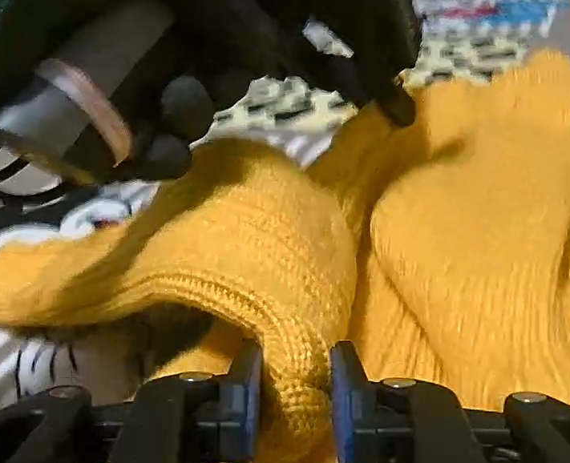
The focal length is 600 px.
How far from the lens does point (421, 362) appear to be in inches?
7.46

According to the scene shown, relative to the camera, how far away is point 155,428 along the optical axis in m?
0.08

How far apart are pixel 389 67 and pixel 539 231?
0.321ft

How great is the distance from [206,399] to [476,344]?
103mm

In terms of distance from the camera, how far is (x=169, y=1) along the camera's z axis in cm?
17.7

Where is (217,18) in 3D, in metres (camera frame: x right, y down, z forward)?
(-0.022, -0.068, 0.183)

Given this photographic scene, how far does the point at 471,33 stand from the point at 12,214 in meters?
0.50

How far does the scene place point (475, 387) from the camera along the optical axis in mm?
164

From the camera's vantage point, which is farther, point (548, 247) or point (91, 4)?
point (548, 247)

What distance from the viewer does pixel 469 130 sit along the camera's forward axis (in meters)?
0.31

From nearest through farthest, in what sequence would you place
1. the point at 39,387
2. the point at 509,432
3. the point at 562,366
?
the point at 509,432, the point at 562,366, the point at 39,387

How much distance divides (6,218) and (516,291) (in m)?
0.38

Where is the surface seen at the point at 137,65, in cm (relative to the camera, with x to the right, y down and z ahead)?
(-4.5, -5.1, 17.4)

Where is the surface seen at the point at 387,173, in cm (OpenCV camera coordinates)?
(4.9, -2.8, 28.3)

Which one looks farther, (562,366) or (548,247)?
(548,247)

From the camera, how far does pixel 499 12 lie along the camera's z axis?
2.249 feet

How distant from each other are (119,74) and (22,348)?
6.44 inches

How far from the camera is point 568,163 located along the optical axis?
0.25 metres

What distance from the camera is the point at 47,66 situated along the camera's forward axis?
16.3 centimetres

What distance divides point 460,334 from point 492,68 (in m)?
0.38

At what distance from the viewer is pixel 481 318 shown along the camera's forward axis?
178 millimetres

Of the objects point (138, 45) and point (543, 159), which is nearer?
point (138, 45)

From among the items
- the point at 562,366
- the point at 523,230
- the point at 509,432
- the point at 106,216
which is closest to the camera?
the point at 509,432
